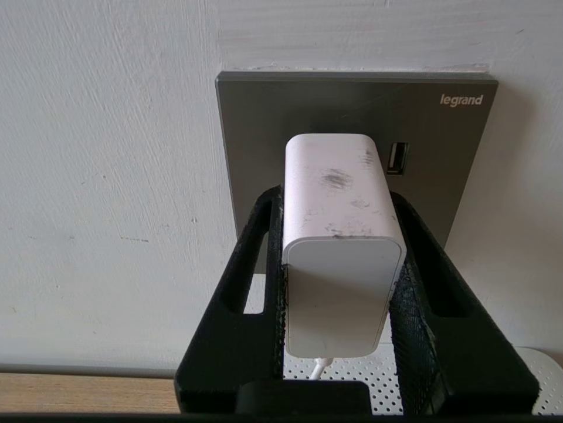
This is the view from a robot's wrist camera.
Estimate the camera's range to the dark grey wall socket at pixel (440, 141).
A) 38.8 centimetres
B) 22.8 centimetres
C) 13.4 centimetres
C
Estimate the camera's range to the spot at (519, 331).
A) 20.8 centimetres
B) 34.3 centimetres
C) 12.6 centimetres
A
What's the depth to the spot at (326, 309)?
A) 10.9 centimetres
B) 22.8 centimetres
A
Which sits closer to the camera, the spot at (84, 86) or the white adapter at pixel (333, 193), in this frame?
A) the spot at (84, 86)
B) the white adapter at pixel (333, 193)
B
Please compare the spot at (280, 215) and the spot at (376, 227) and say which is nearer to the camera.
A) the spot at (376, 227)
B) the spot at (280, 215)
A
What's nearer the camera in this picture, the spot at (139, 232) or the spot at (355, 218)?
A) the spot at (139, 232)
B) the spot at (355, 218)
B
